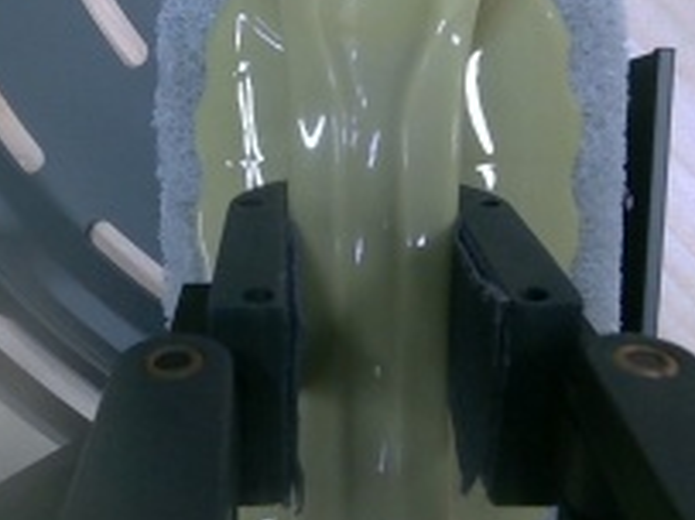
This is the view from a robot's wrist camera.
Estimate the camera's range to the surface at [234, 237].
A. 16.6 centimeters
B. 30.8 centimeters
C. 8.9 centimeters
C.
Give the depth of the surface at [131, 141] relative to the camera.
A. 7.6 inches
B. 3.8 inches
A.
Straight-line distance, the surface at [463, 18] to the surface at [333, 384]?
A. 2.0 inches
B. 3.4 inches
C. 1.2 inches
A.
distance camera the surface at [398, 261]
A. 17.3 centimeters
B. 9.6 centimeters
B.
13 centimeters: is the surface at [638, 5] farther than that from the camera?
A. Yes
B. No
A.
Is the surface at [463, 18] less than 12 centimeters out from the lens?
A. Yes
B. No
A.
